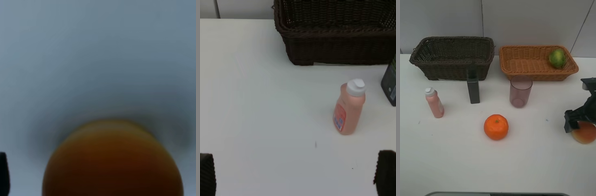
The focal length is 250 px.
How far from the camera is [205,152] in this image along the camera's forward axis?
408 mm

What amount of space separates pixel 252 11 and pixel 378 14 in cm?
34.2

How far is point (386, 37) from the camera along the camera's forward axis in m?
0.491

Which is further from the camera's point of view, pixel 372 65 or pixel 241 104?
pixel 372 65

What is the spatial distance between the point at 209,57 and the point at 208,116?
0.170 m

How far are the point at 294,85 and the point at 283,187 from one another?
0.707 feet

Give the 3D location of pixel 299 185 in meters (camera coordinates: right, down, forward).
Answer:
(0.003, 0.133, 0.382)

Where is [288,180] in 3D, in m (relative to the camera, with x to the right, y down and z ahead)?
(-0.015, 0.127, 0.386)

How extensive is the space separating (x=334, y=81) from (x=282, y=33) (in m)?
0.150

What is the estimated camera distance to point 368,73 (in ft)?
1.818

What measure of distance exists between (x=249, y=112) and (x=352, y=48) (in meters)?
0.246

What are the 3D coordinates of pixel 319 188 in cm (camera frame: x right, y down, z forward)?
(3.3, 13.7, 38.1)

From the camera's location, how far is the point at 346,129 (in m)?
0.432

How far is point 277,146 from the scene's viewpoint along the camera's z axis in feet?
1.392

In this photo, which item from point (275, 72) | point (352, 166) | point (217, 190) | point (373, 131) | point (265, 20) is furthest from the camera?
point (265, 20)

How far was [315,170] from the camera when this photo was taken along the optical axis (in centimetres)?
40.0

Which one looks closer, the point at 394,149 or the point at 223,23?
the point at 394,149

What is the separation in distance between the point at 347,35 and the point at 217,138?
30.4 cm

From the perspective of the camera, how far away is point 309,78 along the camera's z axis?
21.07 inches

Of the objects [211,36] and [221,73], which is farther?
[211,36]

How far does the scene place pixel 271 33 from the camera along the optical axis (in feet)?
2.085

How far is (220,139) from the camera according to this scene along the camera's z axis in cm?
42.5

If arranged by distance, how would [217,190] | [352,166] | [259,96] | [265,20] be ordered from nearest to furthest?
1. [217,190]
2. [352,166]
3. [259,96]
4. [265,20]
